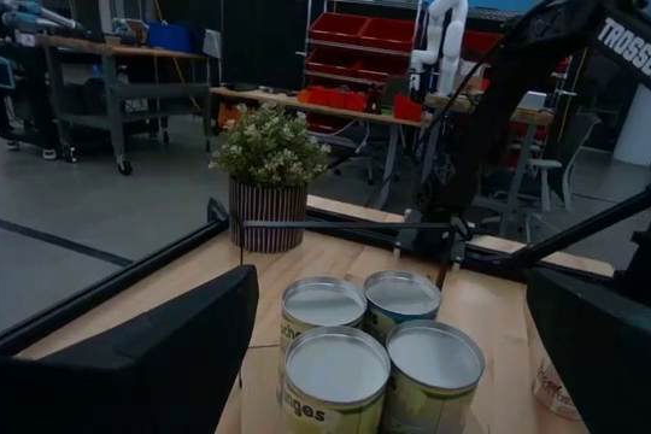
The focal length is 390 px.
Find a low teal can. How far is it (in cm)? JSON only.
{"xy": [402, 294], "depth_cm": 33.8}
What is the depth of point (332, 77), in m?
3.899
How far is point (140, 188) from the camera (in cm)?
311.6
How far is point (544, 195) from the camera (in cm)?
279.8
